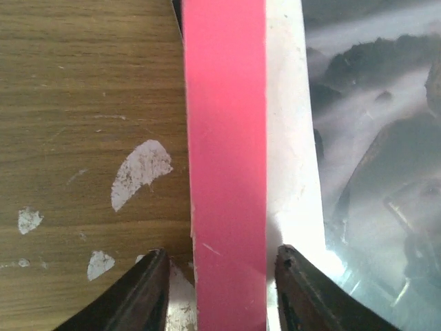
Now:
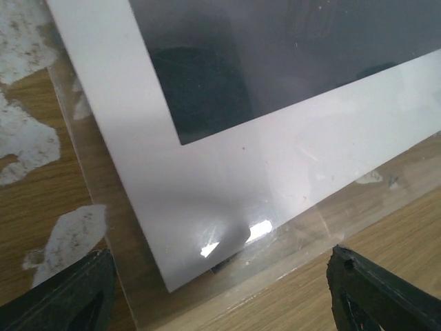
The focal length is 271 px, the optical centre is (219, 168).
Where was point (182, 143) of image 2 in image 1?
out of view
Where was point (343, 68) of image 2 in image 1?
out of view
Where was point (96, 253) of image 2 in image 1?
on the gripper
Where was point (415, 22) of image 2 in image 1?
out of view
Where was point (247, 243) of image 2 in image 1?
out of view
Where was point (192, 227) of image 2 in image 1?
out of view
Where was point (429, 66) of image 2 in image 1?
out of view
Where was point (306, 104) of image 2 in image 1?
out of view
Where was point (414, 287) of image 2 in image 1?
on the gripper
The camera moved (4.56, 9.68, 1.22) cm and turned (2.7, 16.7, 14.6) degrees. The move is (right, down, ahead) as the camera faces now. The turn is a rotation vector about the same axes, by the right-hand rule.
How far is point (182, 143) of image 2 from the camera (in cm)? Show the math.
Match in image 1: out of view, so can't triangulate
Estimated depth: about 10.5 cm
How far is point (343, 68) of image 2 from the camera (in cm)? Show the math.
Match in image 1: out of view, so can't triangulate
Estimated depth: about 14.6 cm
